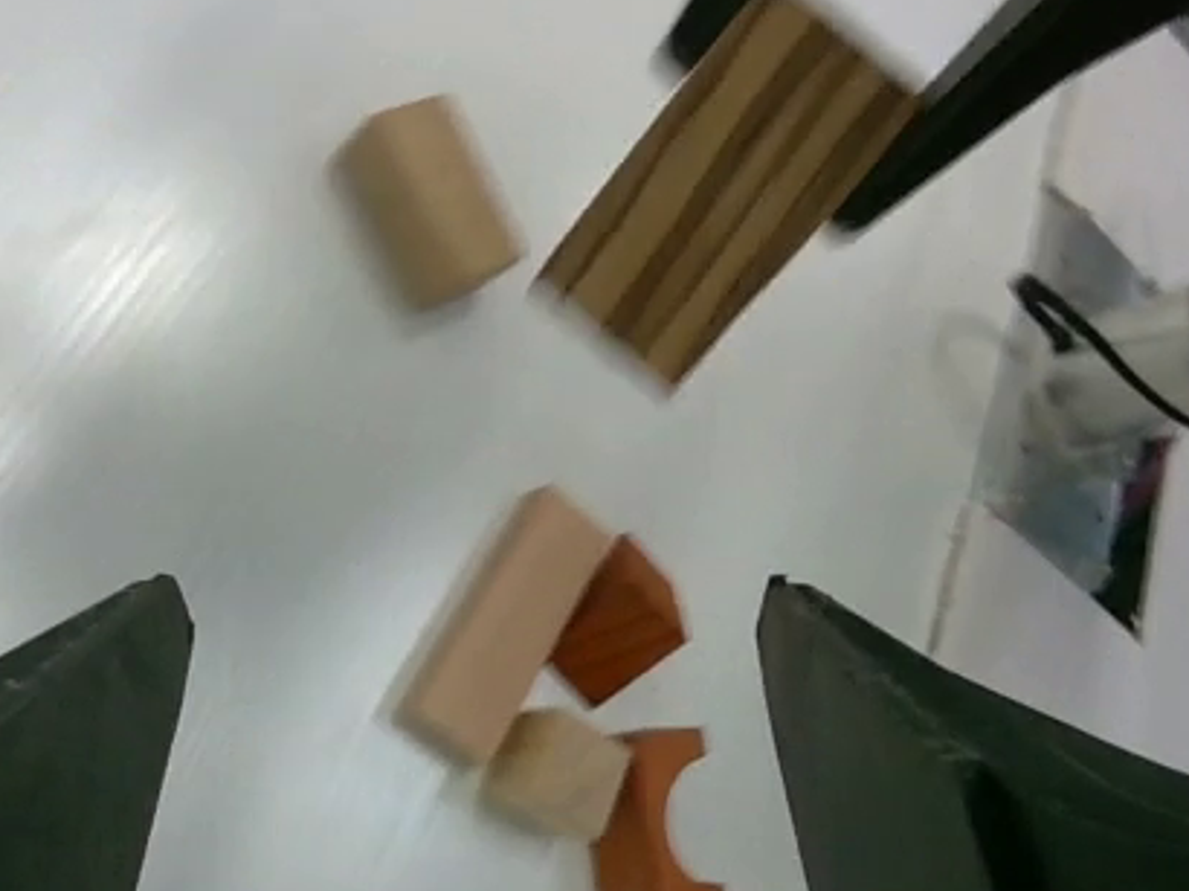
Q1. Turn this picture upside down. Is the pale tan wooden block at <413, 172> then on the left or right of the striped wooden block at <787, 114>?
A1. Right

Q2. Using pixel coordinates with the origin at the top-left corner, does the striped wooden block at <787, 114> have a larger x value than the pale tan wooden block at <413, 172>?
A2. Yes

